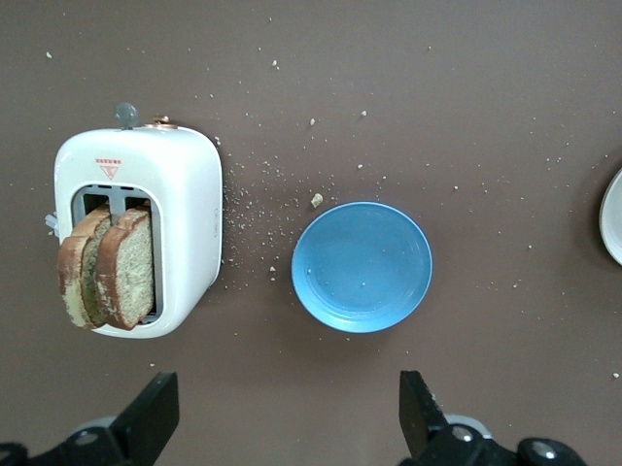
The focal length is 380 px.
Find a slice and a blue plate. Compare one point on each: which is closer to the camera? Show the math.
Slice: at (123, 269), depth ≈ 33.4 cm
Blue plate: at (362, 262), depth ≈ 54.4 cm
Comparison: 33.4 < 54.4
Answer: slice
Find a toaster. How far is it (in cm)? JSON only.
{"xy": [162, 164], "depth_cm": 35.4}
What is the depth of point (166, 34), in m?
0.464
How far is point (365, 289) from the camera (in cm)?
55.5
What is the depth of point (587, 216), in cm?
52.7
